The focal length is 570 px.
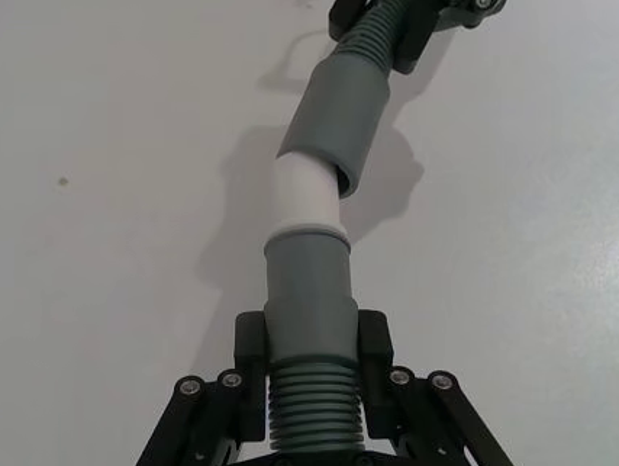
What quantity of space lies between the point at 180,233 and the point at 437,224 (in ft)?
0.420

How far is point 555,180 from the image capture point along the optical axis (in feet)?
1.009

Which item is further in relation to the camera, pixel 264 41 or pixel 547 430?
pixel 264 41

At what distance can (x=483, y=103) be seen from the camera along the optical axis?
336mm

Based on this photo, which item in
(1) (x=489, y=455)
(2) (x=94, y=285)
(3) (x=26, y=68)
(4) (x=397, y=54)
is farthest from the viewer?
(3) (x=26, y=68)

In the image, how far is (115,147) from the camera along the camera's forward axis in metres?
0.309

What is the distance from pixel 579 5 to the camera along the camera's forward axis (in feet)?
1.263

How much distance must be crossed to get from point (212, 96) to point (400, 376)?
9.20 inches

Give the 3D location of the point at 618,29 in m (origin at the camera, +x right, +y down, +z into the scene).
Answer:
(0.196, -0.128, 0.373)

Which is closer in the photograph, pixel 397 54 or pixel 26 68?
pixel 397 54

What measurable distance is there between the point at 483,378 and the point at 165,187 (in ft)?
0.589

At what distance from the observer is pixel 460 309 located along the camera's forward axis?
0.265 meters

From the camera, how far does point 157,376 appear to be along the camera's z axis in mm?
240

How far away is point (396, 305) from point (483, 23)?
21.1 cm

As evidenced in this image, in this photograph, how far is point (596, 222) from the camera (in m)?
0.294

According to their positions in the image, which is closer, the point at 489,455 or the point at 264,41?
the point at 489,455

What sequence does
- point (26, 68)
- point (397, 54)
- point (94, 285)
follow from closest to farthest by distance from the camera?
point (397, 54) → point (94, 285) → point (26, 68)

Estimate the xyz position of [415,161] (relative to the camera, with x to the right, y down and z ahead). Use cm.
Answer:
(5.7, -3.8, 31.1)

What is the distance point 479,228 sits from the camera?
0.948 ft

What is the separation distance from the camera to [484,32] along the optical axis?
369mm

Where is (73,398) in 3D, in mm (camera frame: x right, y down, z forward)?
(-100, 70, 234)

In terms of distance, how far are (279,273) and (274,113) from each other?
18.4cm

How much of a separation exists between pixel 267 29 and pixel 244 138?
0.091 meters
